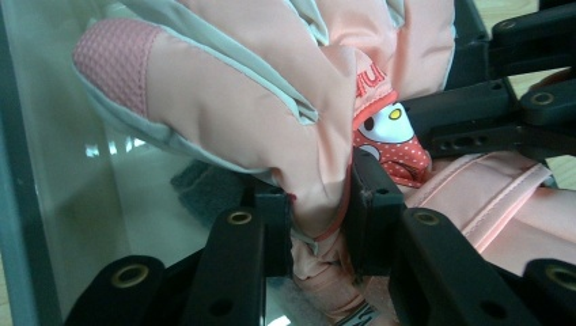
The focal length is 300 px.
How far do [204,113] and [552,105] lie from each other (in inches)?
3.54

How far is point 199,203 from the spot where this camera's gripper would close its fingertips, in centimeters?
7.9

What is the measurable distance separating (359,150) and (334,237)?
28mm

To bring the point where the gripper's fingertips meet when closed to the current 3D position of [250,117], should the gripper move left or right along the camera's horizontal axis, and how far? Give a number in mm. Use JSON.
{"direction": "left", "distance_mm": 18}

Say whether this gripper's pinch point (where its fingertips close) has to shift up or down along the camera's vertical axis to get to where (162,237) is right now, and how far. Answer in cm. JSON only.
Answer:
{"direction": "down", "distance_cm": 3.1}

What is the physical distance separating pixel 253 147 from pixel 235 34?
0.025m

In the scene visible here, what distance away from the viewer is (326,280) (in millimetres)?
96

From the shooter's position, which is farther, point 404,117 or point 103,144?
point 103,144

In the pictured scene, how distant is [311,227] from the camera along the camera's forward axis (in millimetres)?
87

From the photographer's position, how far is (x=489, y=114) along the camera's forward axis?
0.080 m

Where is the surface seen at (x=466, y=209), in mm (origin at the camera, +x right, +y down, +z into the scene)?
(48, 13, 79)

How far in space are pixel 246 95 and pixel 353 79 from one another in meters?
0.026

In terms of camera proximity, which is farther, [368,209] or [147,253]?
[147,253]

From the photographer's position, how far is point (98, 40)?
0.062 m

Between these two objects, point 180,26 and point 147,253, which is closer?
point 180,26

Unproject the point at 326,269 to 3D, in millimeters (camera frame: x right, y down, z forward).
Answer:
(13, 35, 96)

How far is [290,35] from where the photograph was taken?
0.222ft

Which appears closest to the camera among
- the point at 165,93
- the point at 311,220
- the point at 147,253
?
the point at 165,93

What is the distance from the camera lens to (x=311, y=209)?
8.1 centimetres

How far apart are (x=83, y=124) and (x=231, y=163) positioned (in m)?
0.111

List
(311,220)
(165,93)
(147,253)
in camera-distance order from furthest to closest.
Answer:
(147,253), (311,220), (165,93)

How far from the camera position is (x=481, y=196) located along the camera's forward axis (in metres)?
0.080

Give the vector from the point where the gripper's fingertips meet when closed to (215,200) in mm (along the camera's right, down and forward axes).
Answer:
(-50, 13, 51)

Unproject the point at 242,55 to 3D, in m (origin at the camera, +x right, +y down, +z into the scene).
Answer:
(-0.010, -0.024, 0.066)

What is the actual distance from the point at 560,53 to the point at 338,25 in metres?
0.099

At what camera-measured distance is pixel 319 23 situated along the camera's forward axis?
0.234ft

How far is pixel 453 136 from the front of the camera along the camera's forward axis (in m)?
0.083
